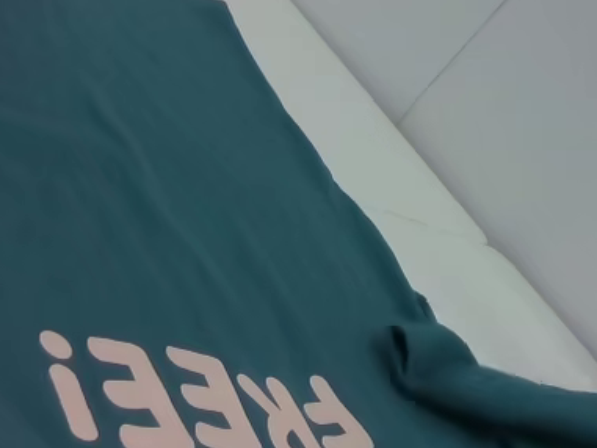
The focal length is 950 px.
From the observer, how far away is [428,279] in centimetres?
71.6

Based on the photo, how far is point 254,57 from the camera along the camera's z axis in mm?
840

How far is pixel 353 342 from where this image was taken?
0.530m

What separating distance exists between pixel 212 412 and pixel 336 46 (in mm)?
772

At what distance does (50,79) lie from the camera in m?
0.513

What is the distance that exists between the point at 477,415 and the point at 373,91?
1.917ft

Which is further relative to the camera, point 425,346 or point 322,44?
point 322,44

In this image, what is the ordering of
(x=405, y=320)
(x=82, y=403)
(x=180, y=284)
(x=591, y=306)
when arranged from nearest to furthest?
(x=82, y=403)
(x=180, y=284)
(x=405, y=320)
(x=591, y=306)

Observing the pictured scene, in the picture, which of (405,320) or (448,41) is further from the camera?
(448,41)

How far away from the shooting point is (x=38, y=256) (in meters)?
0.386

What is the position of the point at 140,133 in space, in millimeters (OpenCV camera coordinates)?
(-88, -51, 539)

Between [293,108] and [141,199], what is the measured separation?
1.122 ft

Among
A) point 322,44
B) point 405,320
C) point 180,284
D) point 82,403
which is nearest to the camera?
point 82,403

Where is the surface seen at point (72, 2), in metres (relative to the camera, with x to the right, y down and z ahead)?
(-0.144, -0.142, 0.617)

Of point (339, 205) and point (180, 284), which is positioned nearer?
point (180, 284)

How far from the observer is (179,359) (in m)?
0.400

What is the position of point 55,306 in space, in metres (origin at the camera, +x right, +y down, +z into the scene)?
(-0.091, 0.031, 0.368)

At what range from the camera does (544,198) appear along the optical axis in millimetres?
936

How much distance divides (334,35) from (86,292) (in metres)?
0.766

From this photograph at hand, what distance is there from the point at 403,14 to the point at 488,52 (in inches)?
4.62

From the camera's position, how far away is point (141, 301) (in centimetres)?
41.2

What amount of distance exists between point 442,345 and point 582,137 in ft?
1.418

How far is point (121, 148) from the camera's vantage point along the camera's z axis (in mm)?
509
